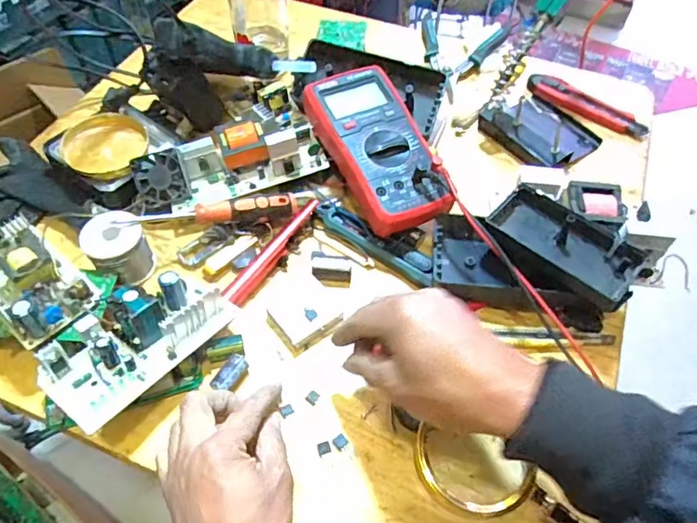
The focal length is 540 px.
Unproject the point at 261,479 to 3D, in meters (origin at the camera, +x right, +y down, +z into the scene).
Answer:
(-0.057, 0.142, 0.350)

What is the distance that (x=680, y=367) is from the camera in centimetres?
105.5

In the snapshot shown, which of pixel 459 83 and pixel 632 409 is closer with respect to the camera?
pixel 632 409

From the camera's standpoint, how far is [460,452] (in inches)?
16.29

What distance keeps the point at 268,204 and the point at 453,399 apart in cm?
28.1

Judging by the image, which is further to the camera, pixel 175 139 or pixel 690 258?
pixel 690 258

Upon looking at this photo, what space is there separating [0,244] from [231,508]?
323mm

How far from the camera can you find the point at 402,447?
0.424 metres

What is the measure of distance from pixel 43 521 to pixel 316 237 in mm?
615

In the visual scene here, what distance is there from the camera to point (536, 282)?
0.463 m

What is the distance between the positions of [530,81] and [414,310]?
0.463 m

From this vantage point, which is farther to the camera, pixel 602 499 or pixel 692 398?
pixel 692 398

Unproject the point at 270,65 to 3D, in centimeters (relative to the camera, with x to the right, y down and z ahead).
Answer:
(-8.9, -22.3, 61.1)

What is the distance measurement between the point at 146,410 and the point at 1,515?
0.561 m

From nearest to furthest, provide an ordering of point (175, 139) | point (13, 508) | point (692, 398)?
point (175, 139) → point (13, 508) → point (692, 398)

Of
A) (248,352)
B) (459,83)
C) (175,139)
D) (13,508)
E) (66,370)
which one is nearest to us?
(66,370)

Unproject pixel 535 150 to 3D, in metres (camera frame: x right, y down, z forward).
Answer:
(0.207, -0.123, 0.594)

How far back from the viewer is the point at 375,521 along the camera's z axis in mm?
393

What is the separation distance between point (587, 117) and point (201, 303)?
0.505 meters

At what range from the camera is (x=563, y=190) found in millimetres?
532

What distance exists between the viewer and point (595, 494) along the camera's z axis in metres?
0.291

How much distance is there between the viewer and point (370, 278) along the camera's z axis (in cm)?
51.5

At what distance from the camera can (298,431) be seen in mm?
427
